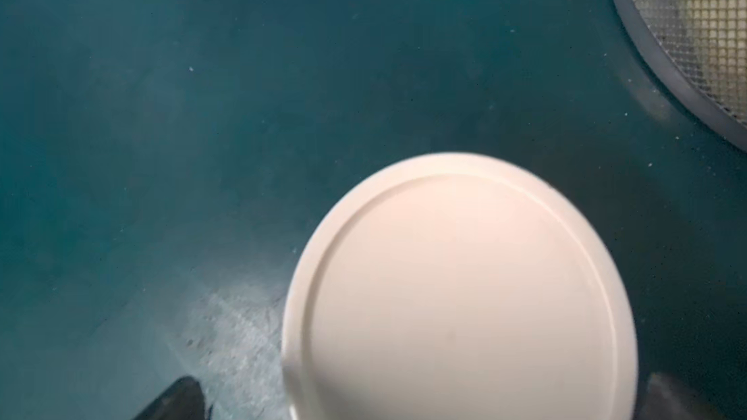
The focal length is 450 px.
The lid lies to the gripper's right.
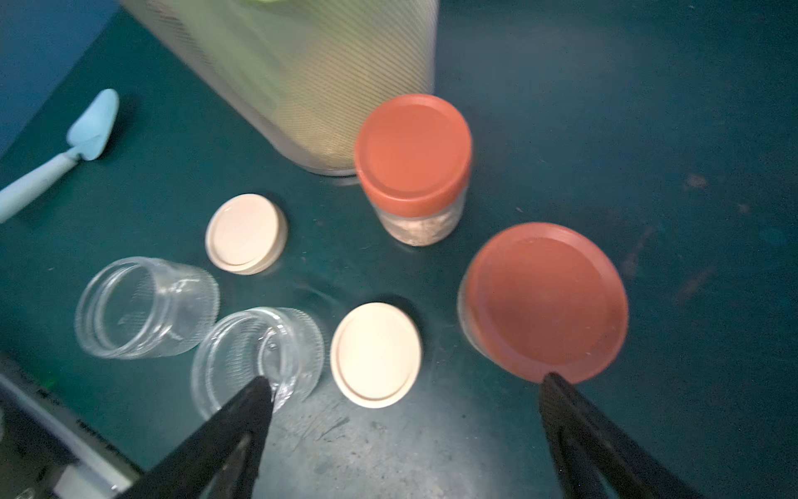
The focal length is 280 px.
The orange lid at column 547, row 309 lies to the gripper's right.
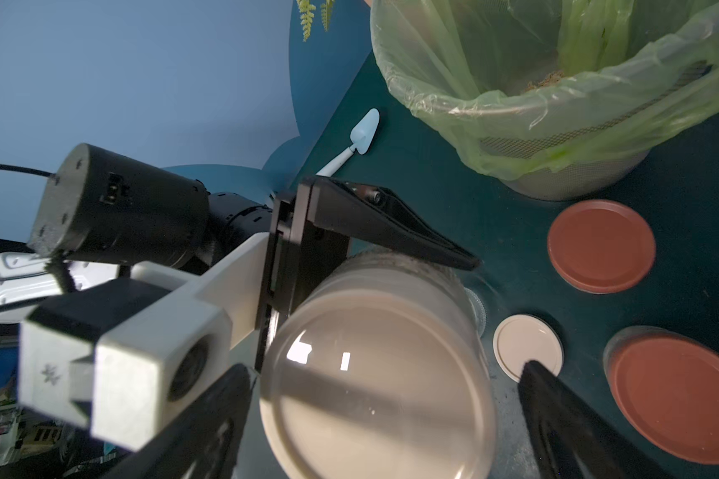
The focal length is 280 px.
The lid at column 601, row 244 lies to the gripper's right.
